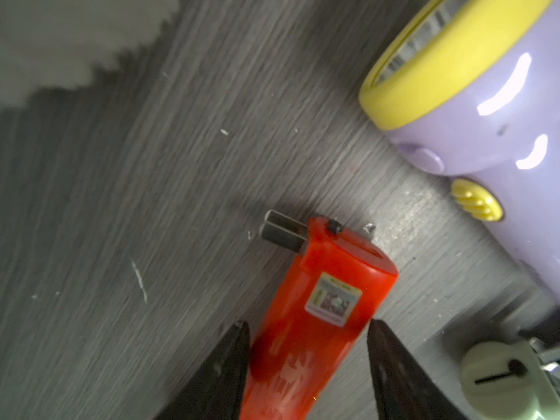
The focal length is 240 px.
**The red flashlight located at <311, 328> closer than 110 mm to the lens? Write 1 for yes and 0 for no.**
1

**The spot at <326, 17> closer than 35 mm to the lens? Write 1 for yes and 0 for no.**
0

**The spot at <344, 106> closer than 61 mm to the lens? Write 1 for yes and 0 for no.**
0

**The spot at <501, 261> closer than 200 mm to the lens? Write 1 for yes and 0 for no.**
1

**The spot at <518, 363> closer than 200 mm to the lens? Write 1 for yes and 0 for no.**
1

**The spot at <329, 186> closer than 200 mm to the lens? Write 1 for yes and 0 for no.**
1

